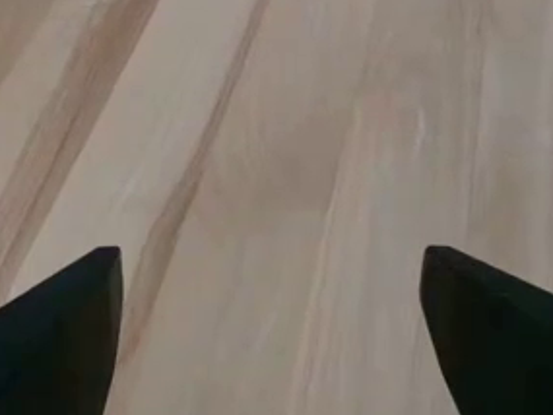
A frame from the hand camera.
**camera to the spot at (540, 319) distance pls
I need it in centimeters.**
Approx. 8.1 centimeters.

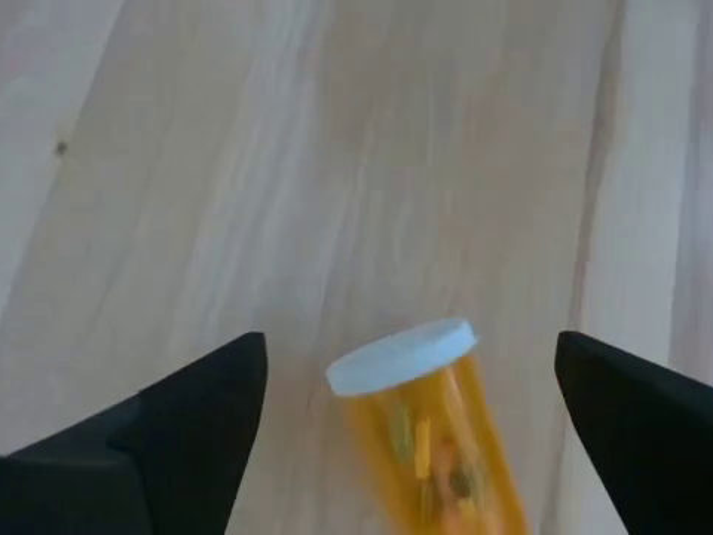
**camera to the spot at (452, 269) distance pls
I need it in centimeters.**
Approx. 17.5 centimeters.

